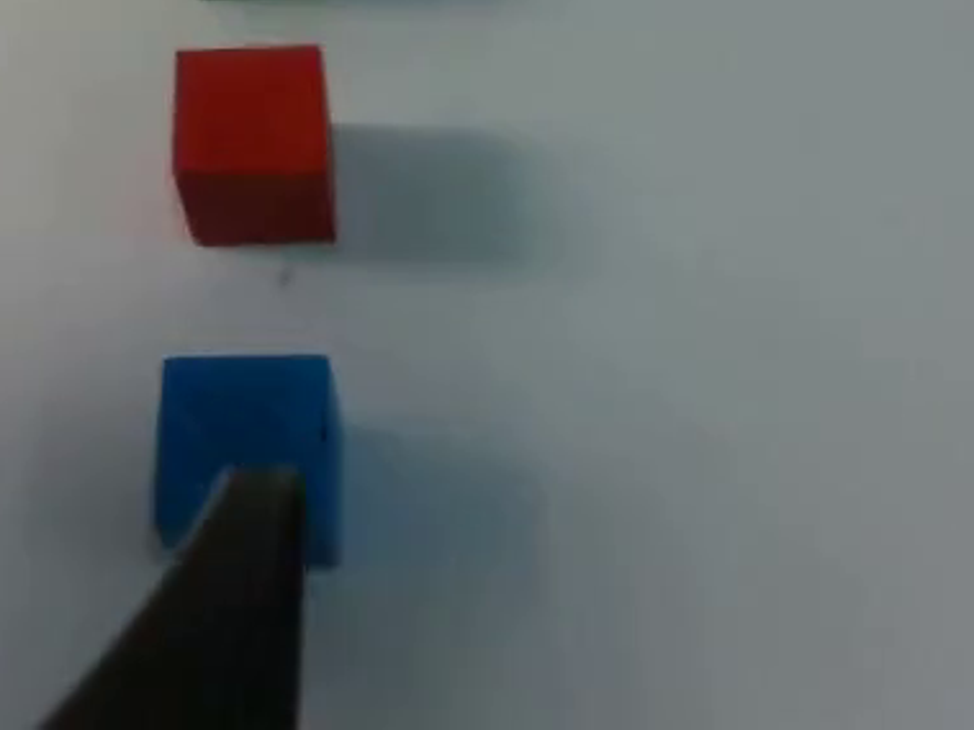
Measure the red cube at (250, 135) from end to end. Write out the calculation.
Actual span ≈ 6.5 cm
Edge pixels: (247, 50), (256, 243)
Span in pixels = √((256 − 247)² + (243 − 50)²) = 193 px
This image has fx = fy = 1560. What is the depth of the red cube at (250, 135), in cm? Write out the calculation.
Depth = focal length × actual span / span in pixels = 1560 × 6.5 / 193 = 52.5 cm
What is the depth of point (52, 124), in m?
0.567
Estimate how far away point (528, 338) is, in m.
0.512
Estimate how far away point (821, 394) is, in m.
0.497
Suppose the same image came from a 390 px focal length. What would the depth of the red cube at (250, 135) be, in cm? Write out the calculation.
Depth = focal length × actual span / span in pixels = 390 × 6.5 / 193 = 13.1 cm
